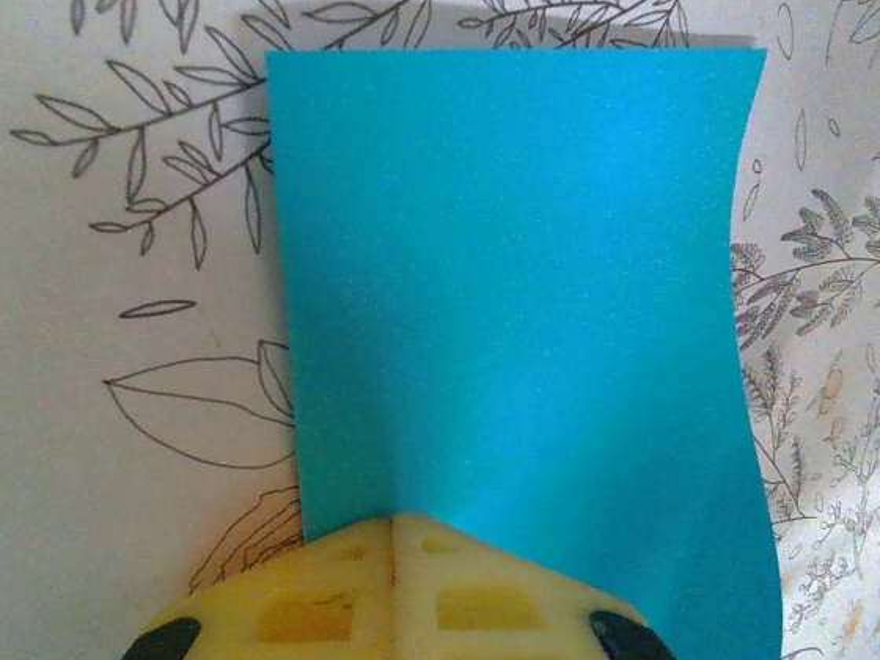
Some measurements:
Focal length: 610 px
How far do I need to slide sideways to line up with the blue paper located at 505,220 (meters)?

Right 0.015m.

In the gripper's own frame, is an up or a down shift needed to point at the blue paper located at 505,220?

Up.

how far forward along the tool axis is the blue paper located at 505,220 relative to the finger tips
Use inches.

0.5in.

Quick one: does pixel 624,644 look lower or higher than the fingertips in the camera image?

Lower.

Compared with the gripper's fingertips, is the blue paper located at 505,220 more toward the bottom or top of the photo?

Top.

